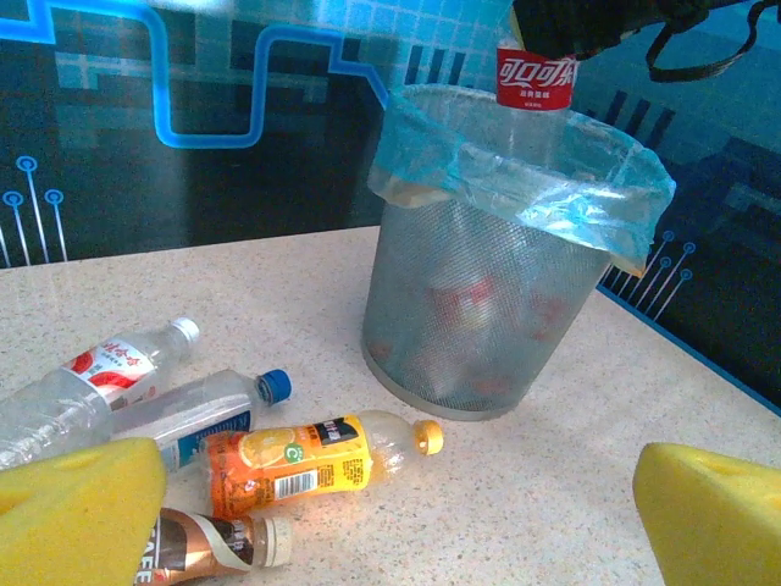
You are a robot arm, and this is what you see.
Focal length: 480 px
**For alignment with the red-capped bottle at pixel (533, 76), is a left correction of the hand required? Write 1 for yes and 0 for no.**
0

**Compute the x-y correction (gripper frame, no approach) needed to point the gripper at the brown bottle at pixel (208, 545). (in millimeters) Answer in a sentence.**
Adjust 124 millimeters left and 217 millimeters down.

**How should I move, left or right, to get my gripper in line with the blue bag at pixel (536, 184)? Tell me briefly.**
Confirmed: right.

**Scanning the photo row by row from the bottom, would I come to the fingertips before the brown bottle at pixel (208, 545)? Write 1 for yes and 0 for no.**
0.

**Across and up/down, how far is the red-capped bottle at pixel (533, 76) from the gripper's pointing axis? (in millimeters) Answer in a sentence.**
The gripper should go 104 millimeters right and 56 millimeters up.

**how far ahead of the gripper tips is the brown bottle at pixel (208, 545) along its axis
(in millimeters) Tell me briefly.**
Roughly 132 millimeters.

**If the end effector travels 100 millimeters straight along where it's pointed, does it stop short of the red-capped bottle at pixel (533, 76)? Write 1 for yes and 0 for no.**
1

